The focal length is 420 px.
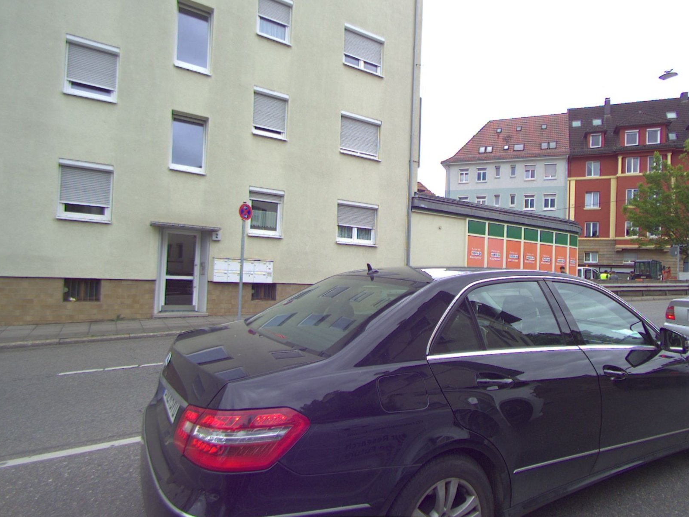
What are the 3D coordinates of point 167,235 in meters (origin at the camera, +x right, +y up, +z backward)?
(-5.55, 0.68, -13.75)

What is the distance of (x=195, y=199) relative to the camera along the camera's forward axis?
1199cm

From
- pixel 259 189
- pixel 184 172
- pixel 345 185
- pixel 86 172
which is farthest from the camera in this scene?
pixel 345 185

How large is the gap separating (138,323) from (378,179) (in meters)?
8.74

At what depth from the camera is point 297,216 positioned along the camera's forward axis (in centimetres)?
1349

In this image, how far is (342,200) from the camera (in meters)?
14.3

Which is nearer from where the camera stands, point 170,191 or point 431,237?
point 170,191

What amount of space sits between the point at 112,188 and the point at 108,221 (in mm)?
817

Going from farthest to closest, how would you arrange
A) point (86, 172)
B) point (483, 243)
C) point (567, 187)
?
point (567, 187), point (483, 243), point (86, 172)

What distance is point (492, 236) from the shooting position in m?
17.9

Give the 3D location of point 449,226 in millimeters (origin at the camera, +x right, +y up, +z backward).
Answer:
(4224, 1214, -16729)

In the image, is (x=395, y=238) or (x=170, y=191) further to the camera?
(x=395, y=238)

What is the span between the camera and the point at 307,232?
537 inches

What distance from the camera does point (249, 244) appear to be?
1275 cm

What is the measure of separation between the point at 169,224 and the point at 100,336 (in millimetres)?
3703

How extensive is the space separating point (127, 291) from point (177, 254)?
205 inches

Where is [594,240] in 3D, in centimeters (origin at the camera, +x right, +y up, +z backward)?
(2789, 192, -4545)

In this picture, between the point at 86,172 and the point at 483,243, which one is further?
the point at 483,243

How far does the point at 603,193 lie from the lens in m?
45.3

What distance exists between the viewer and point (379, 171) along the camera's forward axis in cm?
1499

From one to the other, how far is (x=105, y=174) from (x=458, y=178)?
153ft

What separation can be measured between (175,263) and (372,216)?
268 inches

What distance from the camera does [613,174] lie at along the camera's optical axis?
44400 millimetres
